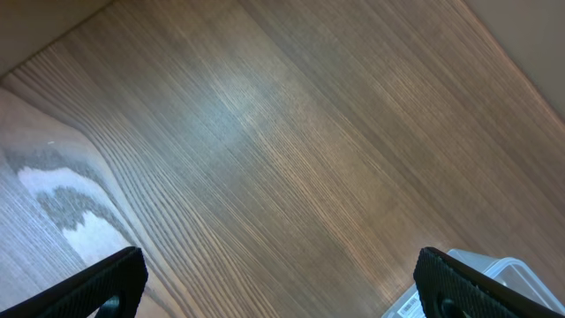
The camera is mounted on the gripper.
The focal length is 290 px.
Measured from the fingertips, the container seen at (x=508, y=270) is 14 inches away.
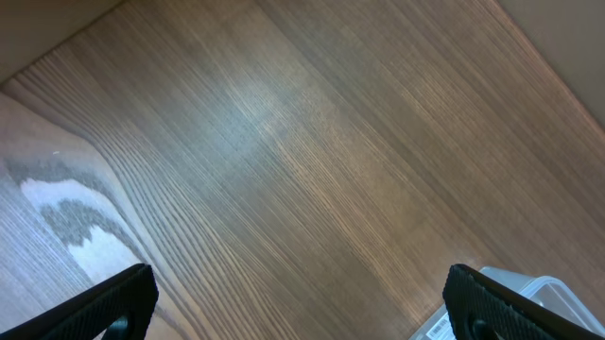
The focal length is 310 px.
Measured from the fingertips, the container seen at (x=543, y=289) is 13 inches away.
